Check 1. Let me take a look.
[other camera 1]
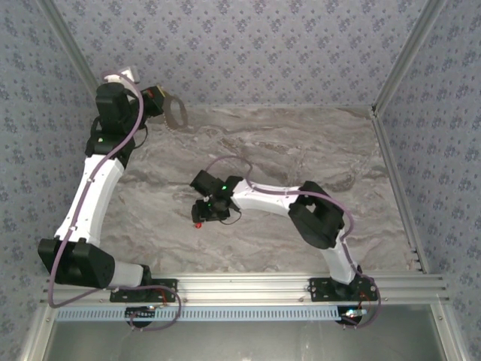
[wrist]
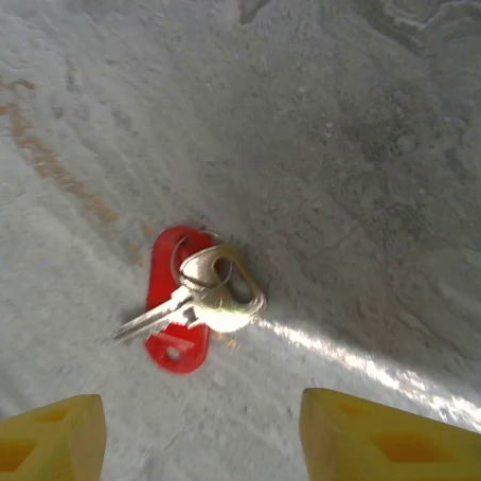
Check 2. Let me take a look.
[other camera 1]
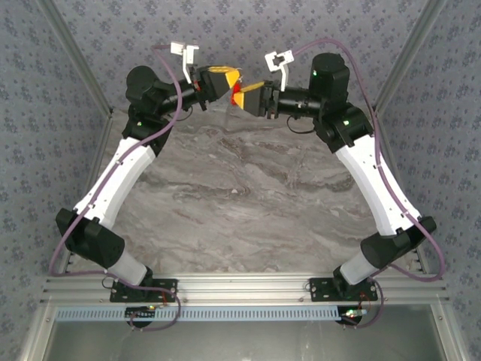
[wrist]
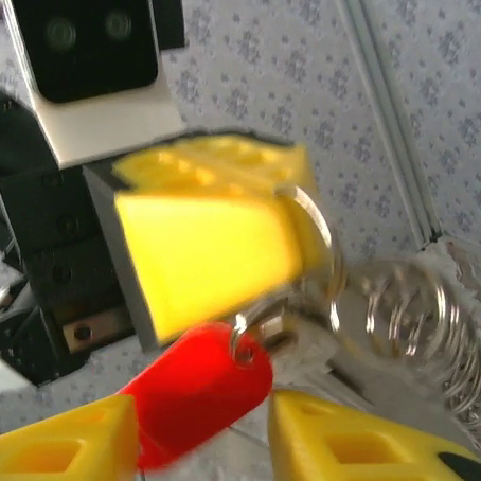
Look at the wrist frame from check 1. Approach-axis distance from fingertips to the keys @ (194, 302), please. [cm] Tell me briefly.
Around 3.5cm to go.
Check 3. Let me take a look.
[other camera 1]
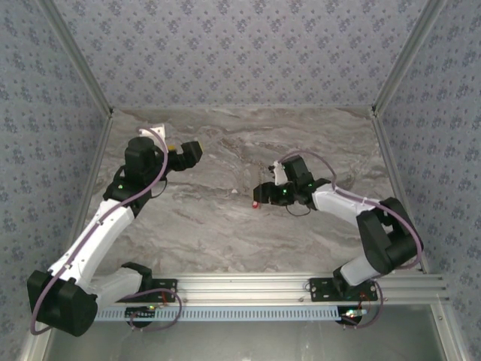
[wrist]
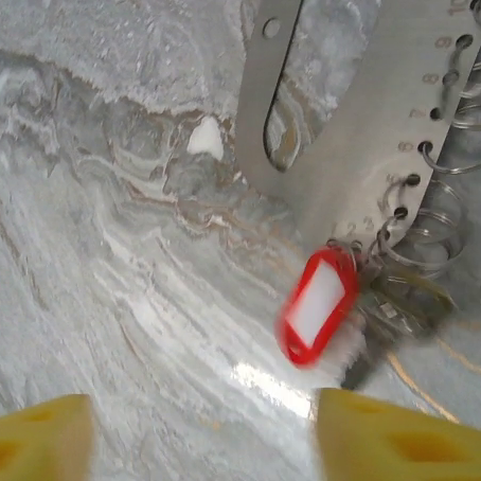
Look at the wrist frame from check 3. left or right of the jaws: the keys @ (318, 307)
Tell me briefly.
Right, I think.
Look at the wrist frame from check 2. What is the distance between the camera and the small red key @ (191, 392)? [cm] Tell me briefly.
Approximately 8.9cm.
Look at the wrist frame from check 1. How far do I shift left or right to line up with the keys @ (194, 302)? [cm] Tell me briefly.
Best guess: 0.2cm to the left.
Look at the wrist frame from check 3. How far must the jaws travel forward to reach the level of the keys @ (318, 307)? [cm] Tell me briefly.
It's 4.6cm.
